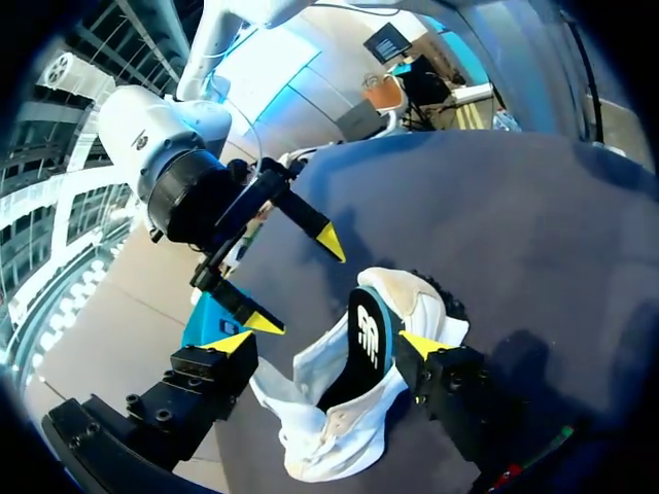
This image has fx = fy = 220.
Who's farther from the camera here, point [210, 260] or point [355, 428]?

Point [210, 260]

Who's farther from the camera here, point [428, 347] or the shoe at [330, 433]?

The shoe at [330, 433]

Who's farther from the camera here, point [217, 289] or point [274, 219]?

Point [274, 219]

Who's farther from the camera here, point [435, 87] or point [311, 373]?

Point [435, 87]

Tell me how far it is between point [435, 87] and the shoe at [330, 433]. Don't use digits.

Two hundred sixty-eight centimetres

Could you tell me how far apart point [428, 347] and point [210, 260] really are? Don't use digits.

Nineteen centimetres

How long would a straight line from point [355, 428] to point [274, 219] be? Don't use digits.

Eighty-five centimetres

